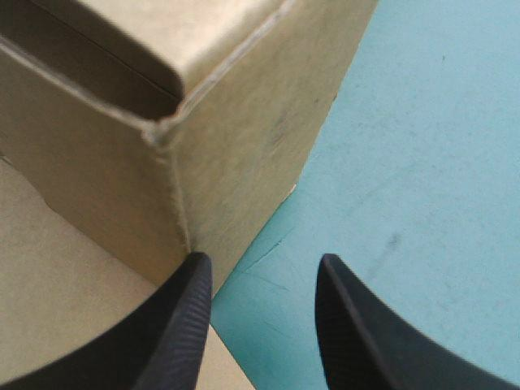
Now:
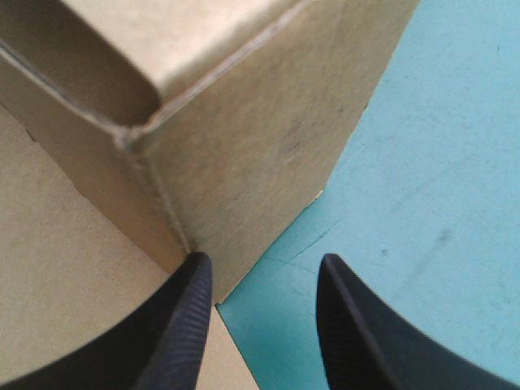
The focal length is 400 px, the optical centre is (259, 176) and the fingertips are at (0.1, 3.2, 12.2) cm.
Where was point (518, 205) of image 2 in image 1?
[462, 208]
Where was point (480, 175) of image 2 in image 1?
[427, 180]
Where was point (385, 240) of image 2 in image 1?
[338, 246]
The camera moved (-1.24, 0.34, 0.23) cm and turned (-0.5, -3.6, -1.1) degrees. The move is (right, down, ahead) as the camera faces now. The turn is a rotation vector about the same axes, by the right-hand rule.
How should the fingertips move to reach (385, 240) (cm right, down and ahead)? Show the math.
Match in image 1: (338, 246)
Lens distortion: small
Without the rotation = (338, 246) rotated by (0.5, 3.6, 1.1) degrees = (363, 245)
Parallax in x = 363 - 385 = -22 px
Pixels from centre = 363 - 259 = 104 px
Depth = (focal length · move right - pixels from centre · move ahead) / parallax = (400 · (-1.24) - 104 · 0.23) / (-22) = (-496 - 23.92) / (-22) = -519.92 / (-22) = 23.6 cm
Right of the camera = (x - centre x) · depth / focal length = (385 - 259) · 23.6 / 400 = 7.4 cm
Down from the camera = (y - centre y) · depth / focal length = (240 - 176) · 23.6 / 400 = 3.8 cm
From the fingertips = (right, down, depth) - fingertips = (7.4, 3.8, 23.6) - (0.1, 3.2, 12.2) = (7.3, 0.6, 11.4) cm
Between the fingers? no
